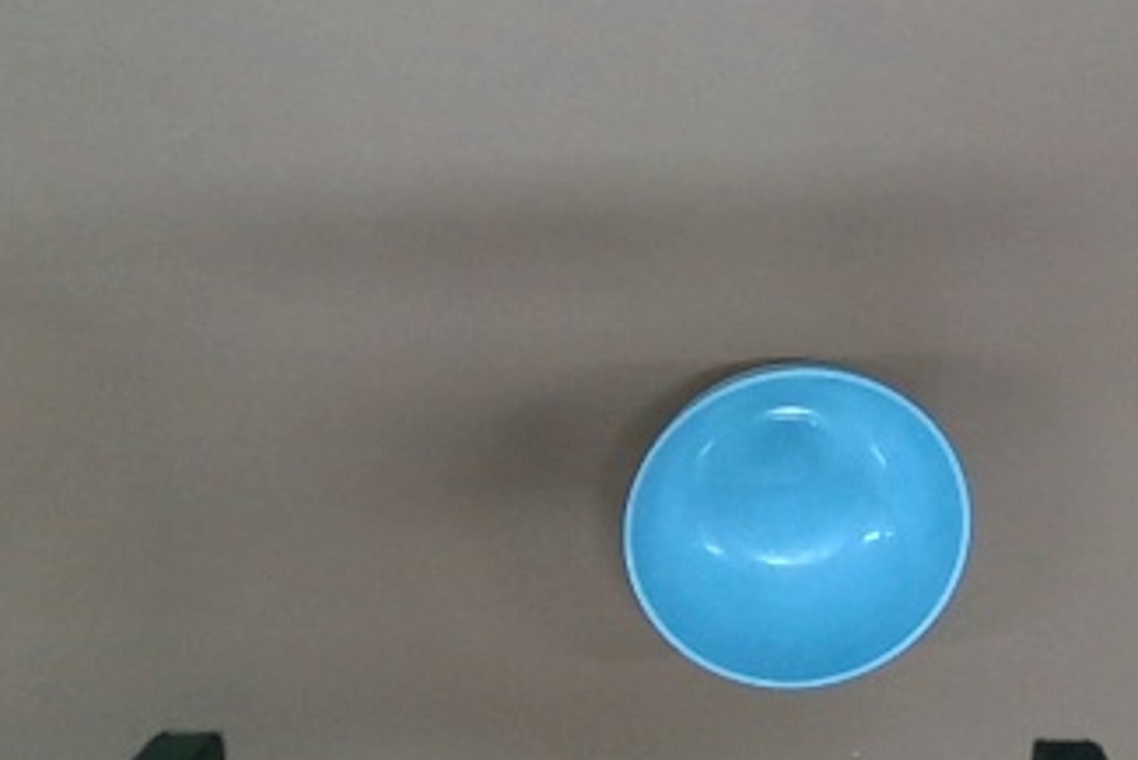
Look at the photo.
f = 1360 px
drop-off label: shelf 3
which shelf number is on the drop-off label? The drop-off label says shelf 3.
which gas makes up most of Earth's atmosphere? Nitrogen
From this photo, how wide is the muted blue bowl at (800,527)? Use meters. About 0.137 m.
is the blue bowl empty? Yes, it's empty
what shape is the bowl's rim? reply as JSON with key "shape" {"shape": "round"}
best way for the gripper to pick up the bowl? Pinch the rim gently
